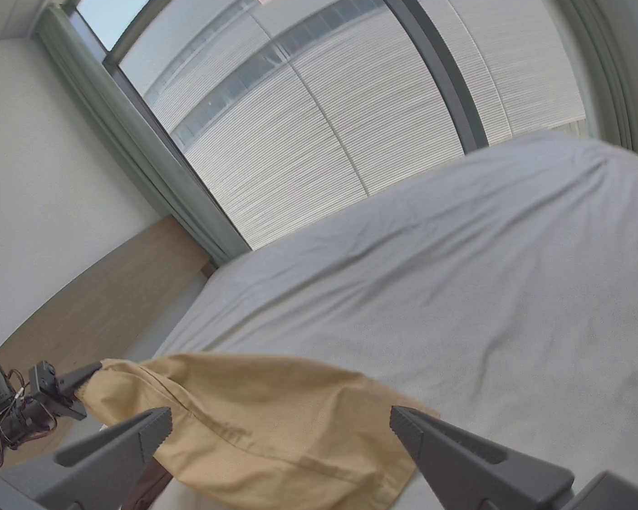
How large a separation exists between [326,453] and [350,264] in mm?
493

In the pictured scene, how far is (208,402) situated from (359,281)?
0.409 m

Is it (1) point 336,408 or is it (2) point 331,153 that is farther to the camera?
(2) point 331,153

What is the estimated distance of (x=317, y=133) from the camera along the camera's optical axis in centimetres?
117.2

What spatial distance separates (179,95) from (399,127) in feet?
3.997

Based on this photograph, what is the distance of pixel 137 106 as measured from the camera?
1055 millimetres

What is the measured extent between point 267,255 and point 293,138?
24.89 inches

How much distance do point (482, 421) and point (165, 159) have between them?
1.543 m

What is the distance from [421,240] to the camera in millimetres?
578

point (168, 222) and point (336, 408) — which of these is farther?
point (168, 222)

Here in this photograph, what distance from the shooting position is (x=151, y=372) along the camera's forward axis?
0.751 feet

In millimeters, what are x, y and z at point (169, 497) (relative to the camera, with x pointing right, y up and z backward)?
(-252, -426, -223)

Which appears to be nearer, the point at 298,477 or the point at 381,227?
the point at 298,477

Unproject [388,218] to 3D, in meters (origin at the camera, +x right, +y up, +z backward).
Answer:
(0.231, 0.123, -0.790)

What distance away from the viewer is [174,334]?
33.60 inches

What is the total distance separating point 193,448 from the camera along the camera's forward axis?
184 mm

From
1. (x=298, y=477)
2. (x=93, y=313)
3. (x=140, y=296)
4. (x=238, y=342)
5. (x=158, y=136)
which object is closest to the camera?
(x=298, y=477)

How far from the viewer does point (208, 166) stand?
4.230 ft

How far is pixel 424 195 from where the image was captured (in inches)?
31.96

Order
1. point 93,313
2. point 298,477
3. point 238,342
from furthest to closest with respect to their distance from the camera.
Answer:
point 93,313 > point 238,342 > point 298,477

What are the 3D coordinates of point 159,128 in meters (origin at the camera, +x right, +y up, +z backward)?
(-0.934, 0.823, -1.169)

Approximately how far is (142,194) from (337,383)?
1590mm

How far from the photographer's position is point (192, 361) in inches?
10.76
